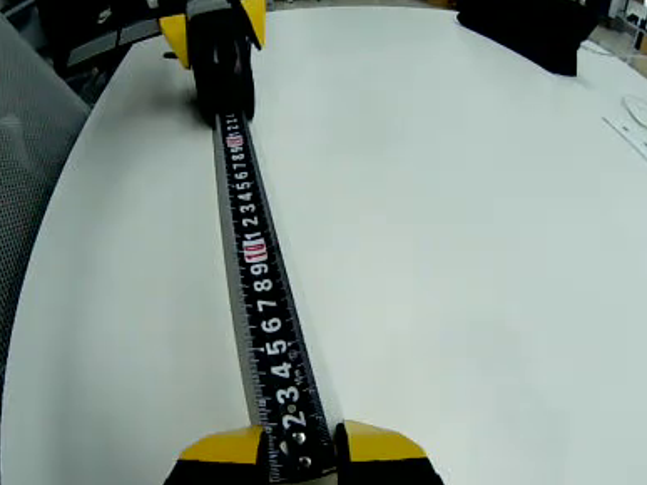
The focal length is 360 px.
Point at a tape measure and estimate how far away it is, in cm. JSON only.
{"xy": [276, 372], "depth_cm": 13.2}
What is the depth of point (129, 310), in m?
0.164
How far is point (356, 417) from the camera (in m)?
0.128
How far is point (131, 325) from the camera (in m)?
0.158
